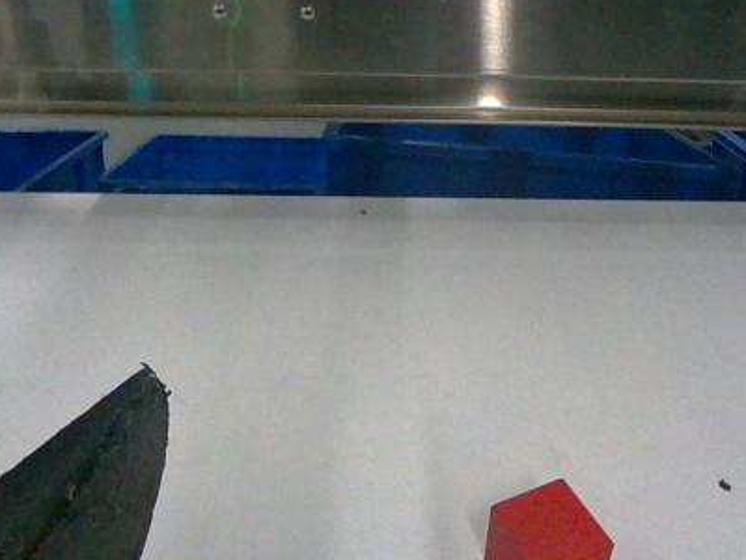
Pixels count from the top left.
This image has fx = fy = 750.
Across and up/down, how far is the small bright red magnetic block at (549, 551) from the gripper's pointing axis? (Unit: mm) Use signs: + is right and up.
[40, -168]
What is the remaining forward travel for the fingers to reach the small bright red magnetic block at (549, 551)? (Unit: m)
0.105
